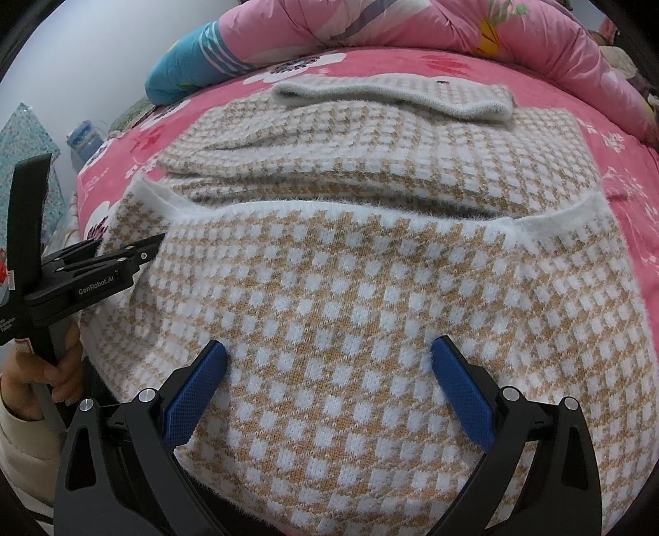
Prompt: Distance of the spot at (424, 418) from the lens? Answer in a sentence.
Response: The z-distance from the camera to the spot at (424, 418) is 84 mm.

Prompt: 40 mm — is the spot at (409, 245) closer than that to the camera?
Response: No

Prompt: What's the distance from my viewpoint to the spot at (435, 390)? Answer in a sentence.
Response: The distance from the camera to the spot at (435, 390) is 88 mm.

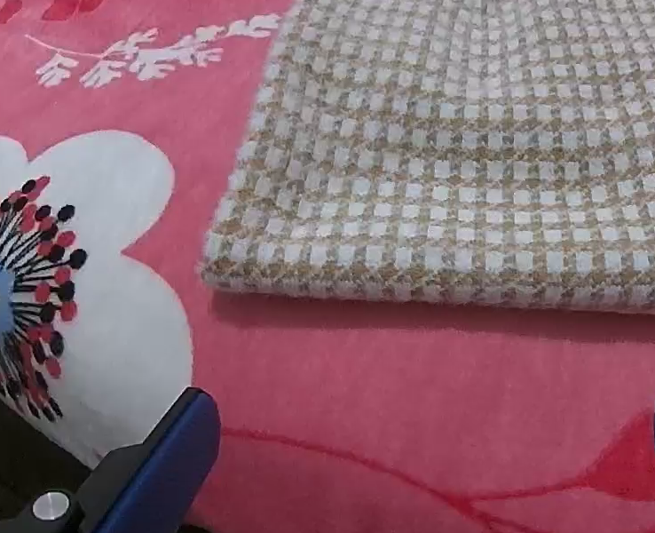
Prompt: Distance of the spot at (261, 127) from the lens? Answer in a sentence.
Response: The z-distance from the camera to the spot at (261, 127) is 230 mm.

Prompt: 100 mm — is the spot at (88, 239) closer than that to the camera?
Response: No

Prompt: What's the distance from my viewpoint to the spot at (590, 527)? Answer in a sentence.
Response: The distance from the camera to the spot at (590, 527) is 162 mm.

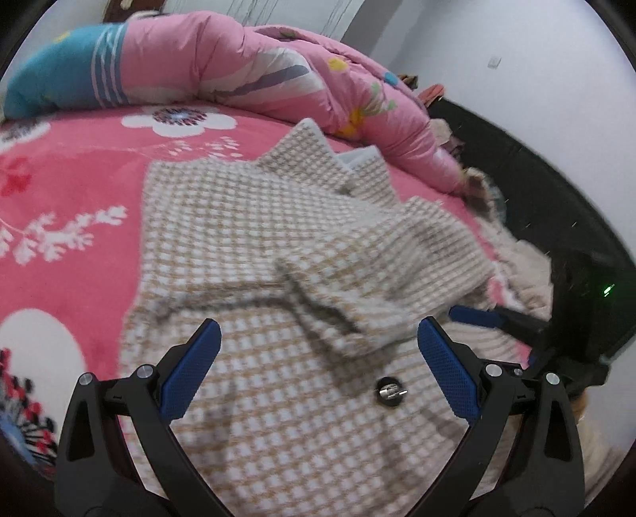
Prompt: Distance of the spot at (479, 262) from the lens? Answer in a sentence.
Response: The z-distance from the camera to the spot at (479, 262) is 303 mm.

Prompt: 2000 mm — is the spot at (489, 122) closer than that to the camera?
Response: Yes

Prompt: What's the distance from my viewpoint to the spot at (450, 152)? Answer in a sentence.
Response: The distance from the camera to the spot at (450, 152) is 977 mm.

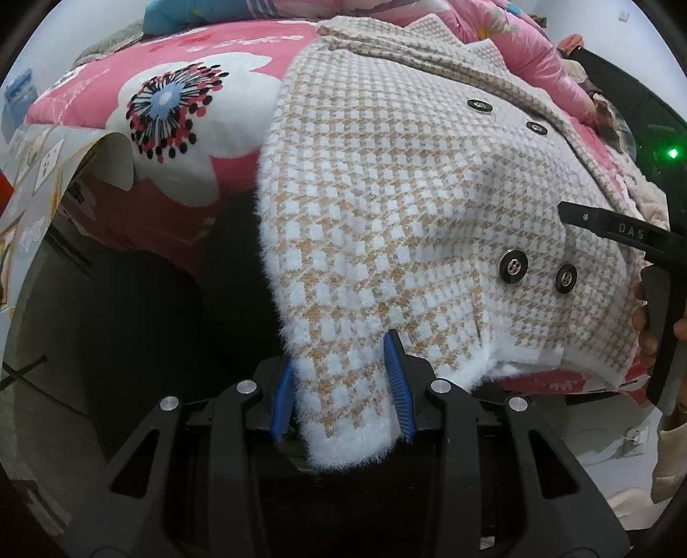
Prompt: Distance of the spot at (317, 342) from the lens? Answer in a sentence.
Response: The z-distance from the camera to the spot at (317, 342) is 104 mm.

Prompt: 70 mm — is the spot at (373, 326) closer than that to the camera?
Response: No

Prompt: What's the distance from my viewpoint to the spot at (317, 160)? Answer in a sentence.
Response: The distance from the camera to the spot at (317, 160) is 149 mm.

